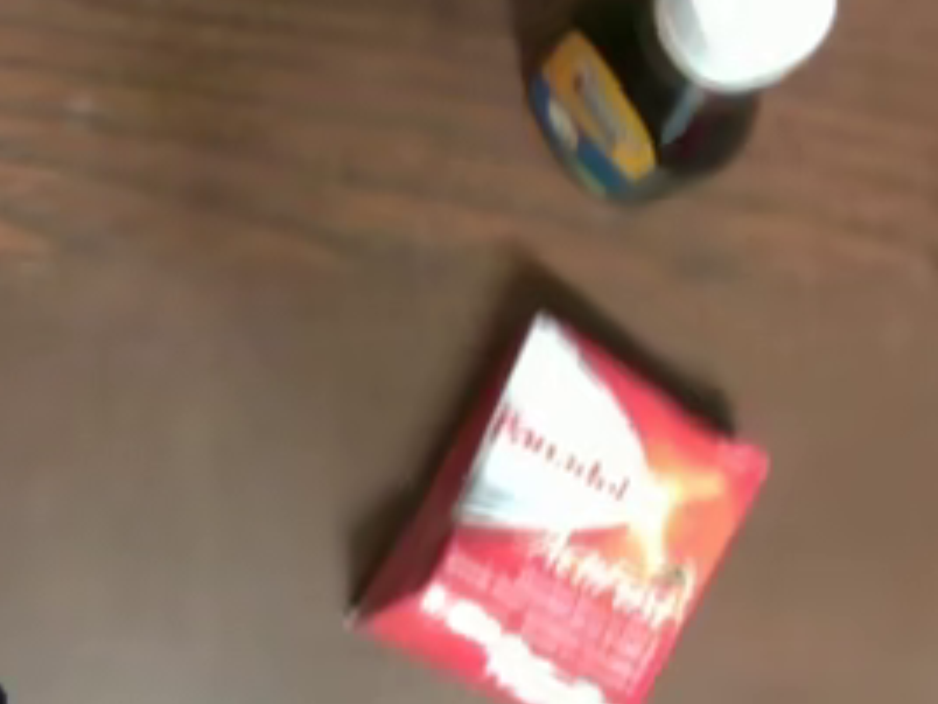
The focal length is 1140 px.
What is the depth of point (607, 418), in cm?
27.5
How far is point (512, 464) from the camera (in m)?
0.267
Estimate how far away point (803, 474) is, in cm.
32.1
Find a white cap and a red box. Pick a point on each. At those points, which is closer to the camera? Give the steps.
White cap: at (680, 47), depth ~ 21.7 cm
Red box: at (565, 537), depth ~ 26.9 cm
Depths: 21.7 < 26.9
Closer: white cap
